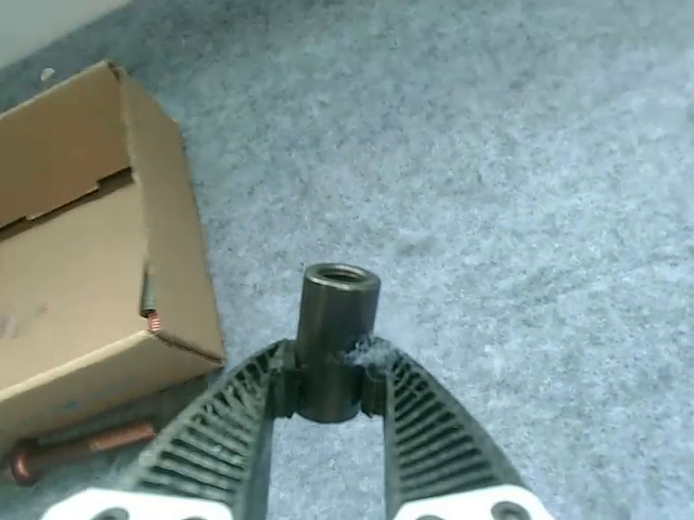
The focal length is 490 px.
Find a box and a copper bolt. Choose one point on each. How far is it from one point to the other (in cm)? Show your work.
Box: pixel (98, 205), depth ~ 27.9 cm
Copper bolt: pixel (29, 459), depth ~ 21.8 cm
Gap in the image plane ~ 12.1 cm
Depth gap = 27.9 - 21.8 = 6.1 cm
Straight-line distance = sqrt(gap in the image plane**2 + depth gap**2) = sqrt(12.1**2 + 6.1**2) = 13.6 cm
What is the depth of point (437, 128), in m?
0.233
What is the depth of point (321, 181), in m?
0.242
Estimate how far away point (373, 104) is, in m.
0.250
